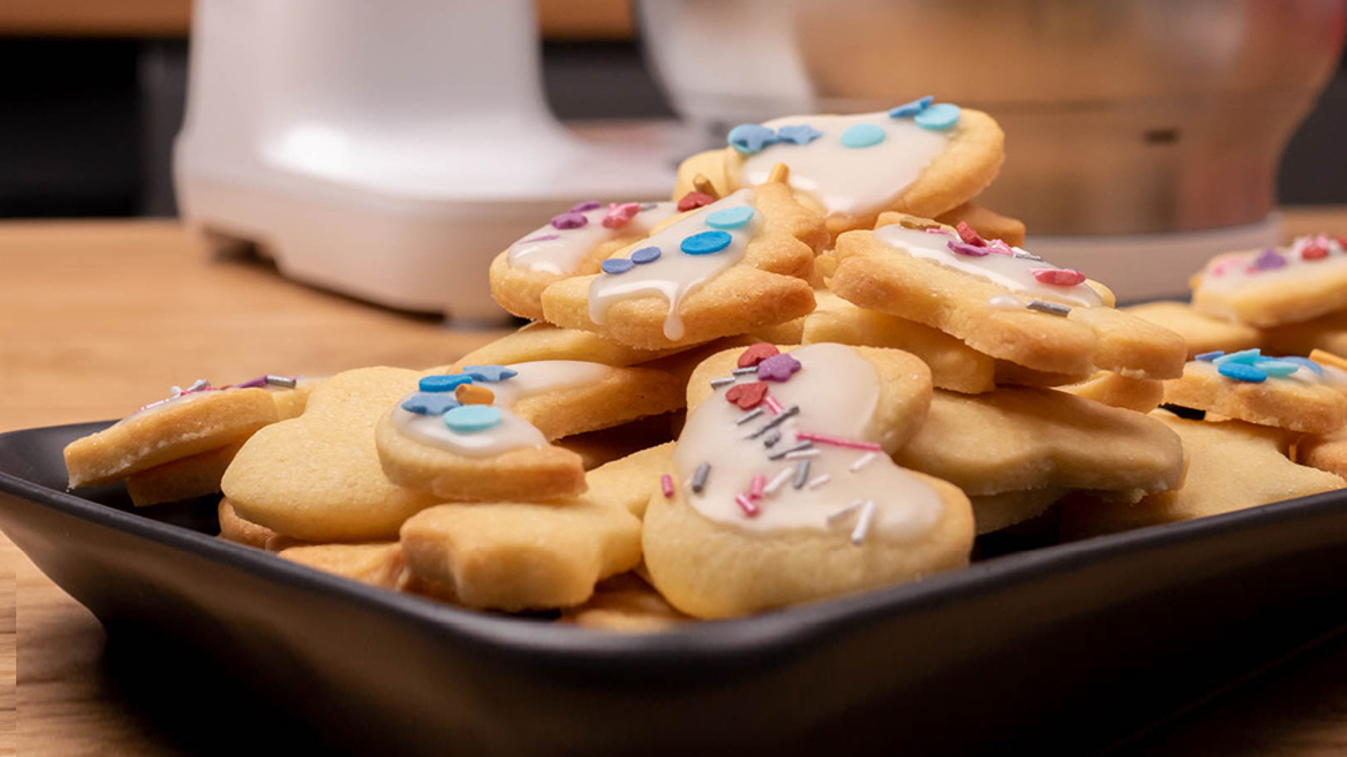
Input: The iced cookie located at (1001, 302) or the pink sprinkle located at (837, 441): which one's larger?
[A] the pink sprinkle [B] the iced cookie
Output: B
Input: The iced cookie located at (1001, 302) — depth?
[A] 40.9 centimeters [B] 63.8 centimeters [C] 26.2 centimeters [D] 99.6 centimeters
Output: A
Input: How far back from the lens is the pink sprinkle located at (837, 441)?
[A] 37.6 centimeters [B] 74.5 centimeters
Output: A
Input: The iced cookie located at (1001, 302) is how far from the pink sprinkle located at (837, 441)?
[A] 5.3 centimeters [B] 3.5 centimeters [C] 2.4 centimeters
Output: A
